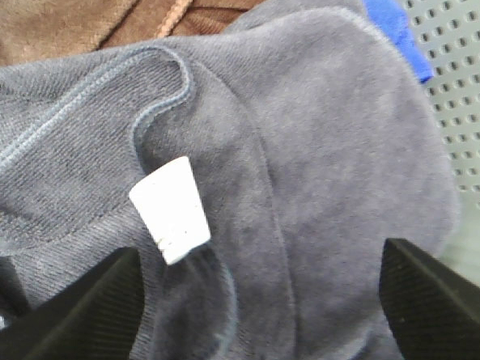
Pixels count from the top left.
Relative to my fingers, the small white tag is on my left.
